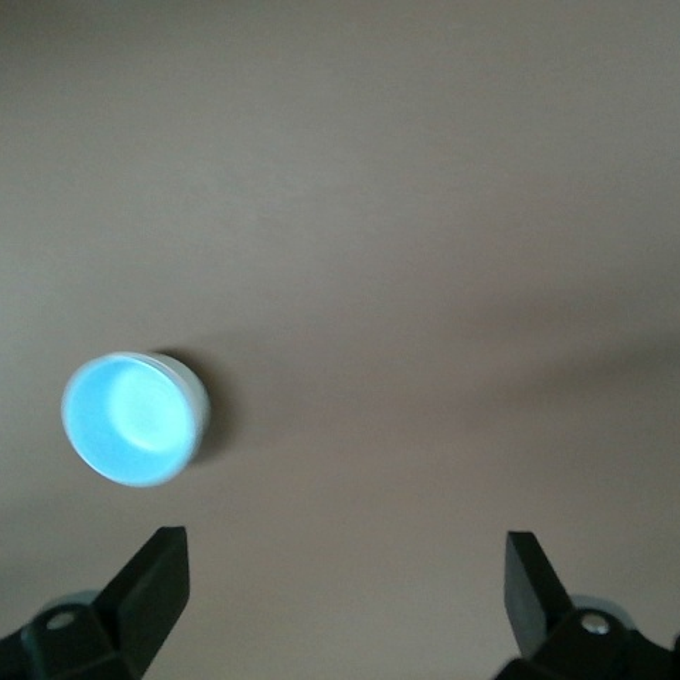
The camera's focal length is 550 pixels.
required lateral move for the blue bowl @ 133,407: left
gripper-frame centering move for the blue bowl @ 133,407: 0.23 metres to the left, then 0.04 metres down
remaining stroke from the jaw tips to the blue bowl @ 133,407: 0.36 metres
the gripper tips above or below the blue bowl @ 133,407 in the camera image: below
